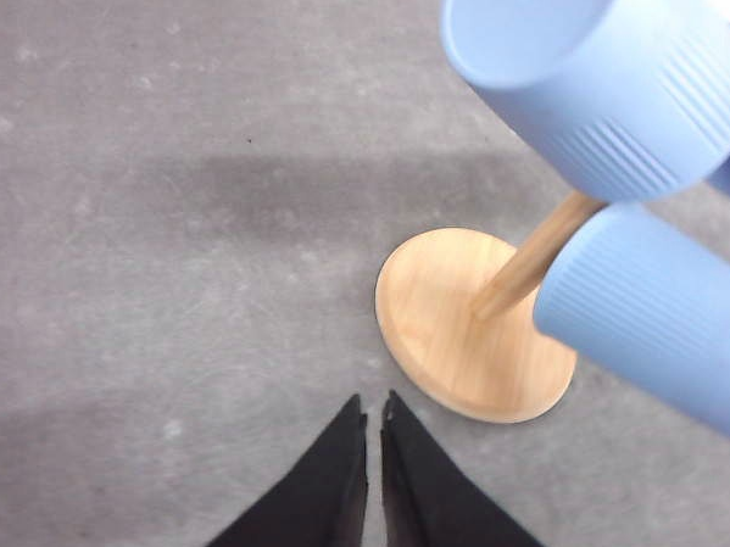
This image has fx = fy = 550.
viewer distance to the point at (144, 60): 450 millimetres
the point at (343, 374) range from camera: 346 millimetres
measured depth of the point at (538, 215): 491 millimetres
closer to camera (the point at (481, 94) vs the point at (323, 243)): The point at (481, 94)
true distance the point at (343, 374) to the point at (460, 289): 110 millimetres
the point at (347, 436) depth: 105 millimetres
